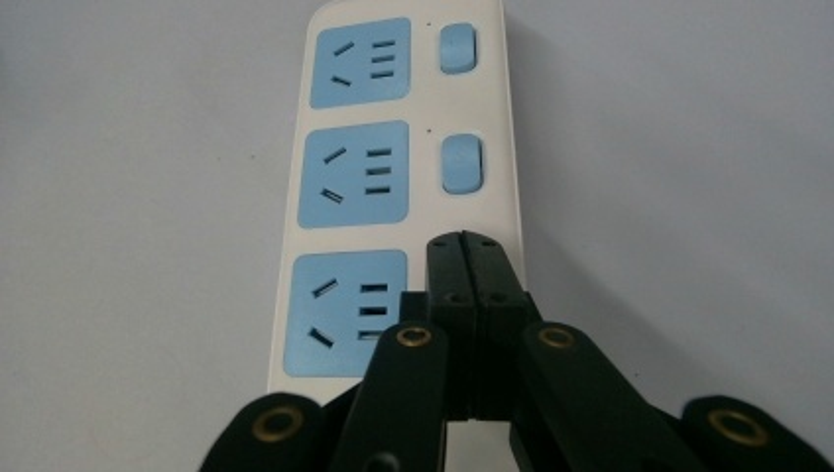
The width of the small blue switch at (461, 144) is 1.1 centimetres.
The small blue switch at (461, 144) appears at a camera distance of 12.4 centimetres.
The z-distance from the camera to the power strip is 12.6 centimetres.
